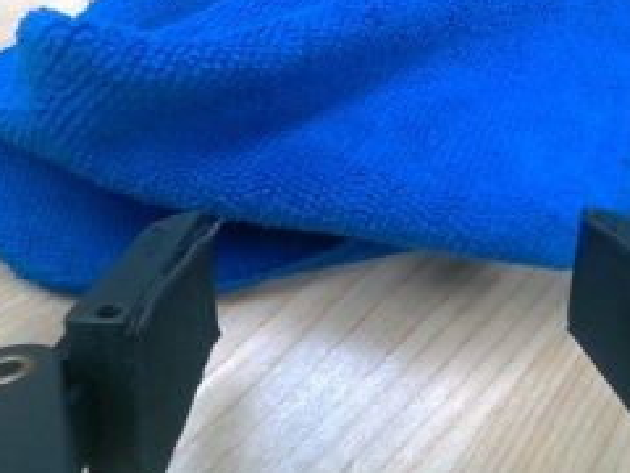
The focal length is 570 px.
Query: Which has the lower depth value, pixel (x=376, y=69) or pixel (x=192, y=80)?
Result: pixel (x=192, y=80)
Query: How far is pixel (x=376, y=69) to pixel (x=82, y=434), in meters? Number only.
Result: 0.104
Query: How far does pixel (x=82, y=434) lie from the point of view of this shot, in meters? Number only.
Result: 0.070
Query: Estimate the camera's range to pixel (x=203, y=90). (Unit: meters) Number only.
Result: 0.112
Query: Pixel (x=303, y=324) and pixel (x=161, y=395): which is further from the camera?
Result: pixel (x=303, y=324)
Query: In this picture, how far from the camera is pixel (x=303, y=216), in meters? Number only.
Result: 0.124
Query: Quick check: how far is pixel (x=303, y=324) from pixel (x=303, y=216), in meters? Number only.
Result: 0.029
